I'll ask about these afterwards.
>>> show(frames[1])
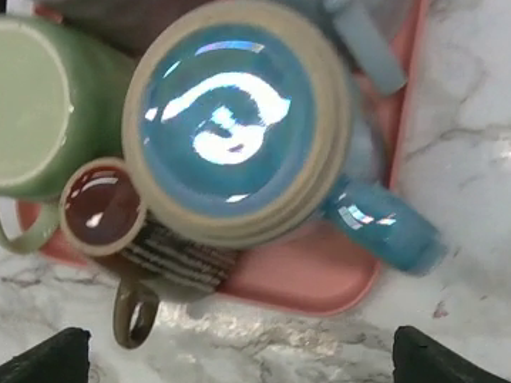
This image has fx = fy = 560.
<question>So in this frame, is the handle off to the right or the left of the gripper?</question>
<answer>right</answer>
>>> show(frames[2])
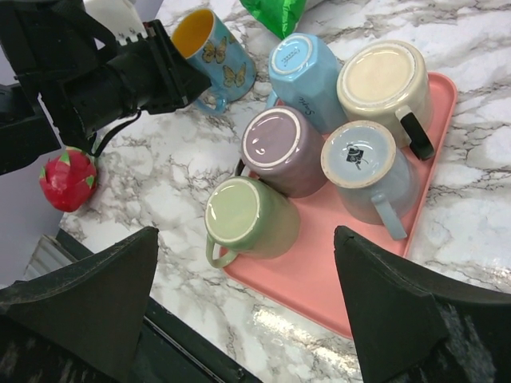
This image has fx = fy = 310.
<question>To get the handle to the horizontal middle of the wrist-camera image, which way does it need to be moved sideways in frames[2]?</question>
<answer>left</answer>
